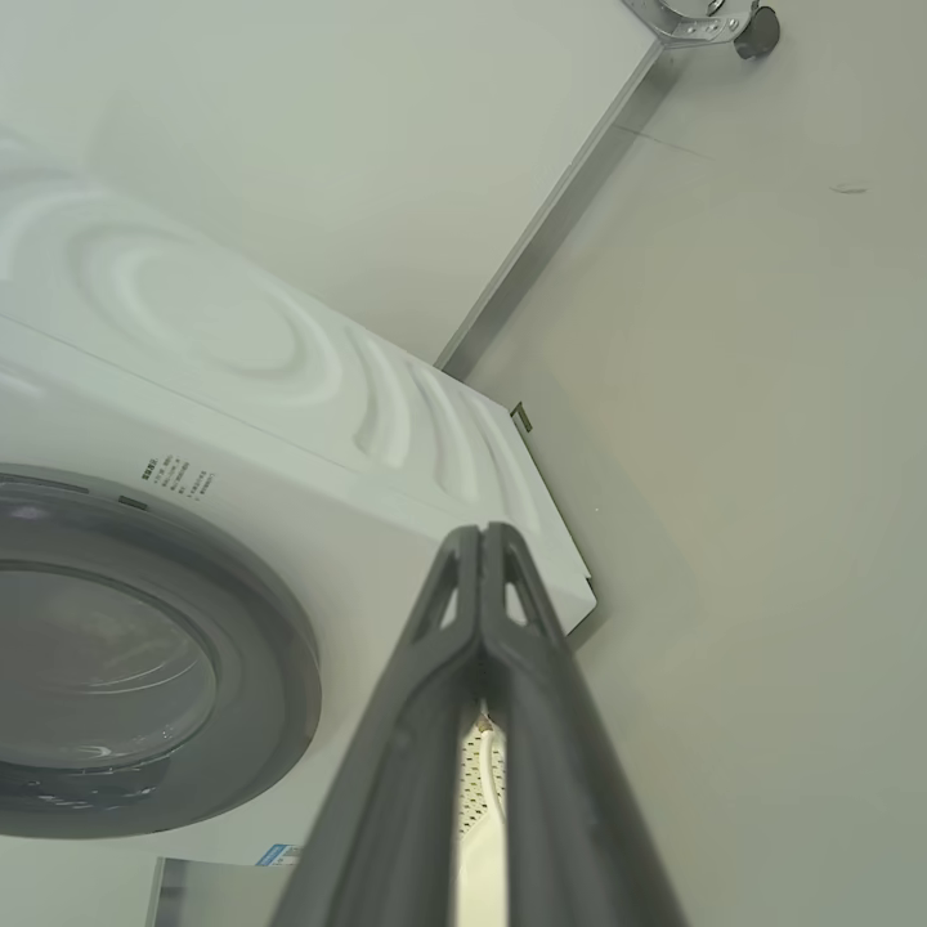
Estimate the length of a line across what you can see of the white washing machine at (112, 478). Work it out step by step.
True span ≈ 63.7 cm
Edges: (64, 836), (149, 210)
Span in the image = √((149 − 64)² + (836 − 210)²) = 632 px
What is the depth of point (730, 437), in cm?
63.6
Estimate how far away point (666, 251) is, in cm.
85.6
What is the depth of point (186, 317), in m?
0.560
